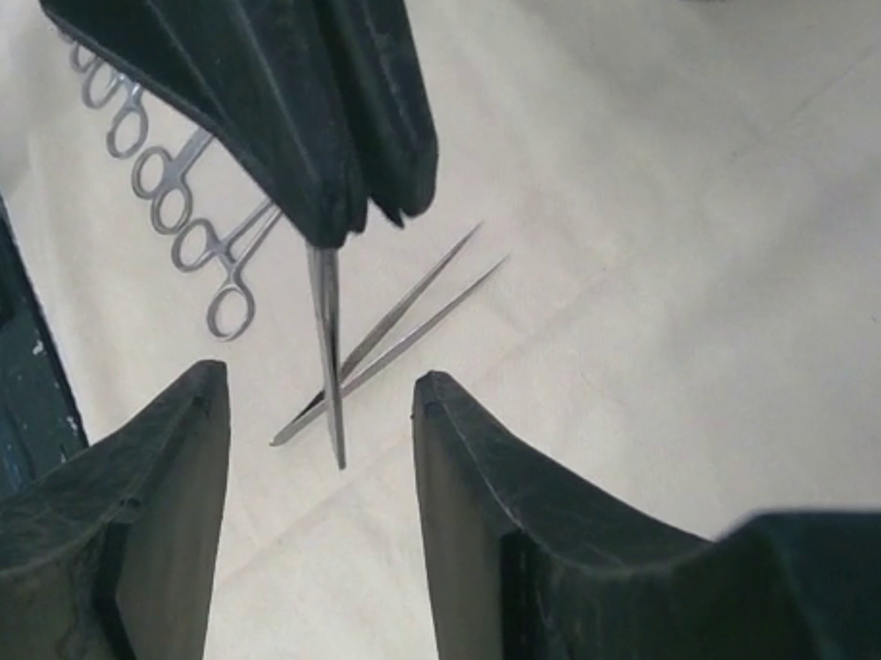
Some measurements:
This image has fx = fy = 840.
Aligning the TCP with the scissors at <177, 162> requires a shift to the left.
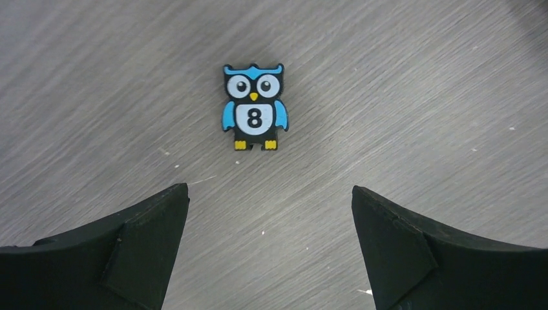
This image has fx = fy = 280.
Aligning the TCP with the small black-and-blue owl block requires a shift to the left.
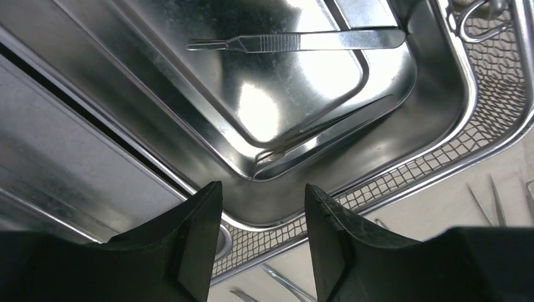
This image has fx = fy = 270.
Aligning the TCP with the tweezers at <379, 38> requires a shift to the right.
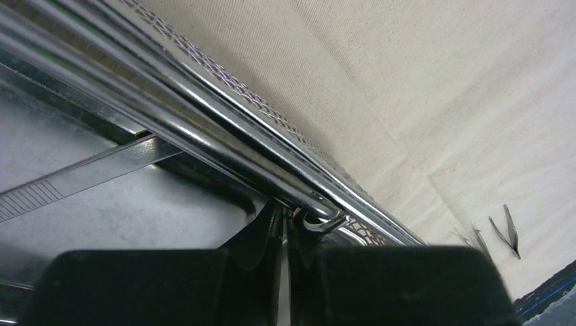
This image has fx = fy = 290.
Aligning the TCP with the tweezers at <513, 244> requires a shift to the right.
